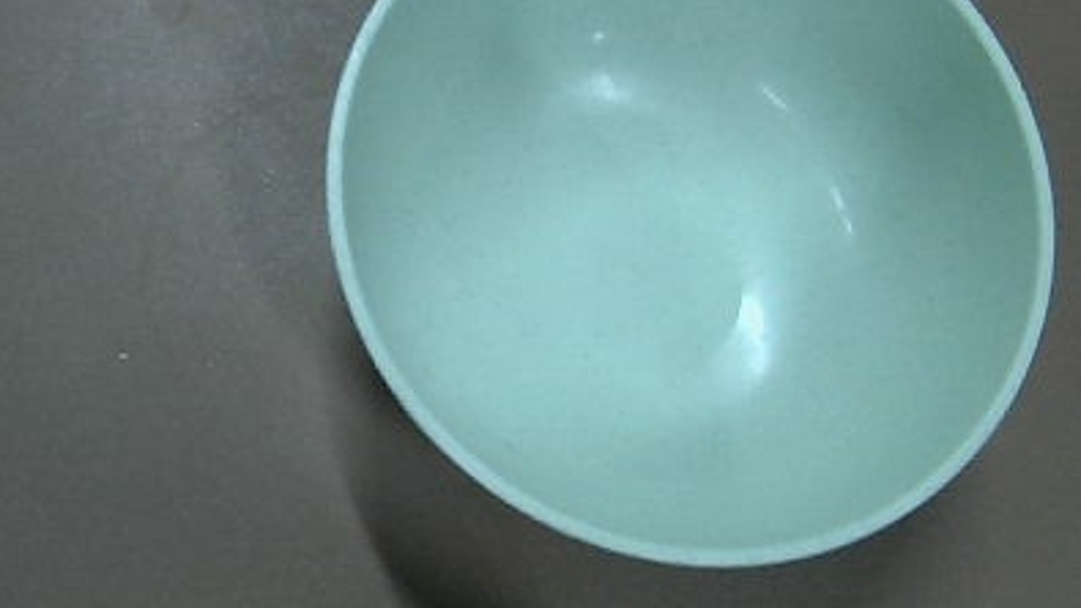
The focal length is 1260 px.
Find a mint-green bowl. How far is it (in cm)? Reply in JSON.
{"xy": [688, 176], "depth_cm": 28.5}
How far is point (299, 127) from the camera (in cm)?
28.3
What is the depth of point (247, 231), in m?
0.277
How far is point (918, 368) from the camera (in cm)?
25.0
